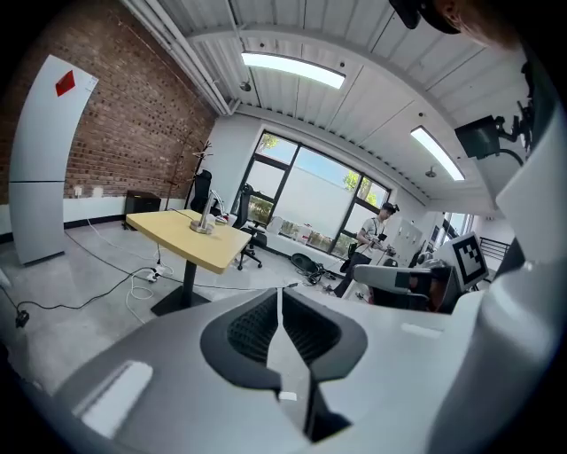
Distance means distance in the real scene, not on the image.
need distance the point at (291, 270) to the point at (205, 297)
The distance is about 1.7 metres.
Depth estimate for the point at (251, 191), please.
About 2.1 metres.
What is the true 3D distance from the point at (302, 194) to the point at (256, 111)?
About 2.3 metres apart.
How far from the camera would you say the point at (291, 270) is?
Roughly 2.6 metres from the viewpoint.
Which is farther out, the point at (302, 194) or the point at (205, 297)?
Farther: the point at (302, 194)
